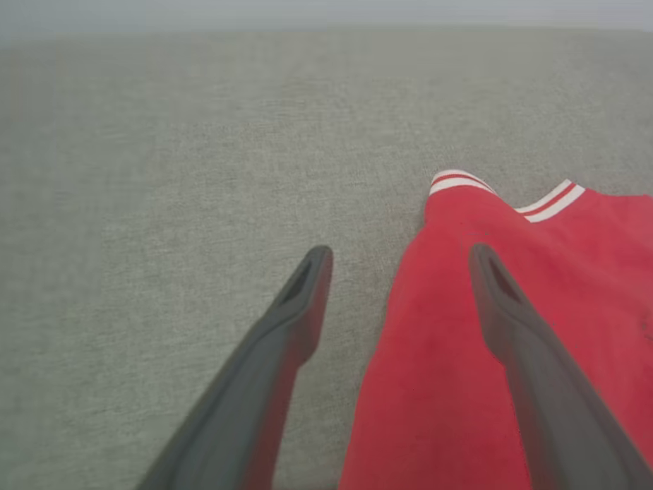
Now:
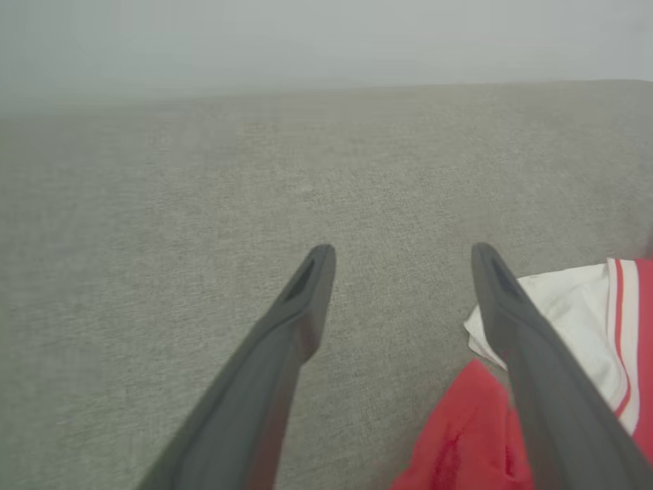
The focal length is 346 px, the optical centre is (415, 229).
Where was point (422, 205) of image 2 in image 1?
[506, 156]
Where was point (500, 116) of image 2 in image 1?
[577, 65]
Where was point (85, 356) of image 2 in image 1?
[191, 291]
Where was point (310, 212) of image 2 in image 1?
[396, 157]
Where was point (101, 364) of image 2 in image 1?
[208, 299]
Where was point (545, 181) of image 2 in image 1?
[628, 137]
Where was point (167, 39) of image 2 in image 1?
out of view
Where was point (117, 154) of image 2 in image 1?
[190, 86]
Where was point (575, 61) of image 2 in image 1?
[643, 8]
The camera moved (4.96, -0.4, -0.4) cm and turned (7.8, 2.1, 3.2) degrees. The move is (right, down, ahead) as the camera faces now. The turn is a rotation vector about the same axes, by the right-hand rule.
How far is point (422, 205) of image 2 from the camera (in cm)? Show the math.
Same point in image 1: (506, 156)
Lens distortion: small
With the camera's turn undone = (506, 156) rotated by (-7.8, -2.1, -3.2) degrees = (488, 200)
Disparity in x = 488 − 422 = 66 px
Pixels from centre = 488 − 415 = 73 px
Depth = (focal length × move right − pixels from centre × move ahead) ÷ disparity = (346 × 4.96 − 73 × (-0.4)) ÷ 66 = (1716.16 − (-29.2)) ÷ 66 = 1745.36 ÷ 66 = 26.4 cm
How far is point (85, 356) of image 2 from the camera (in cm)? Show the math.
Same point in image 1: (191, 291)
Lens distortion: too large to triangulate
Estimated depth ≈ 16.6 cm
